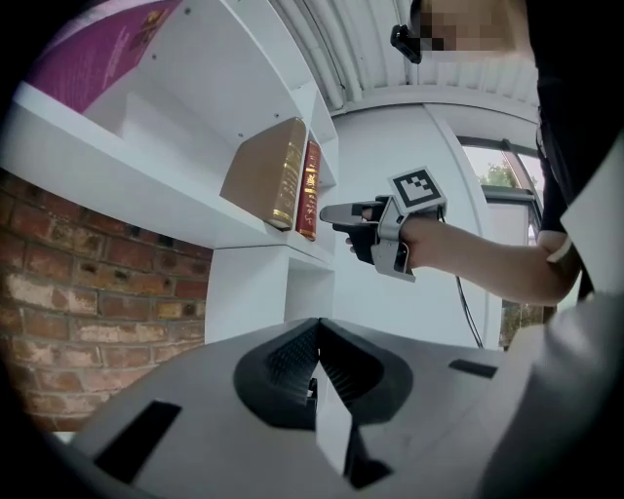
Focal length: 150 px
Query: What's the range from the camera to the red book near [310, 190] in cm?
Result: 32.1
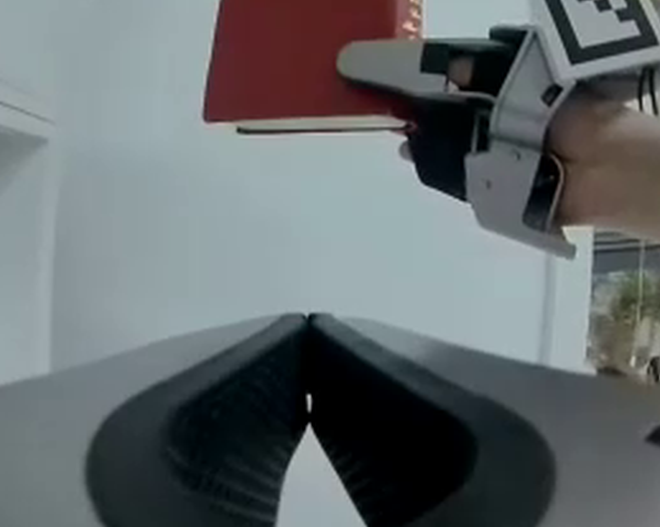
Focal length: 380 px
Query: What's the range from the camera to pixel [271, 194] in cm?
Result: 66.2
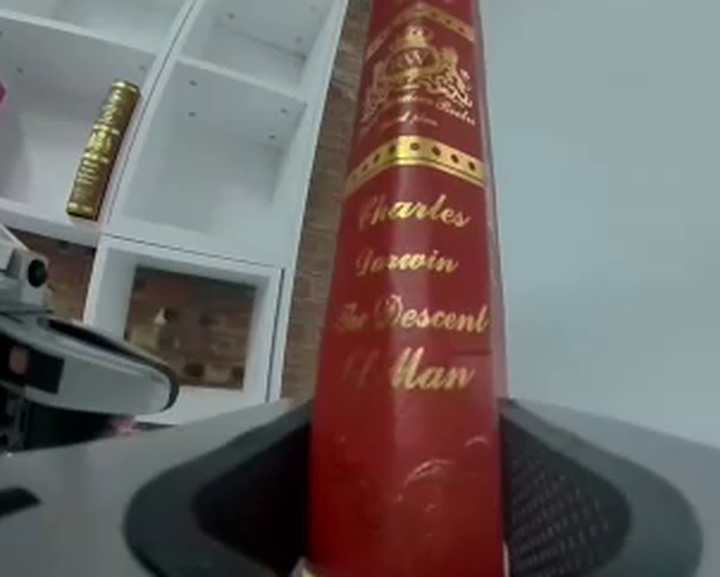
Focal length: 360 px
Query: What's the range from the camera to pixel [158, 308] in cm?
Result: 79.2
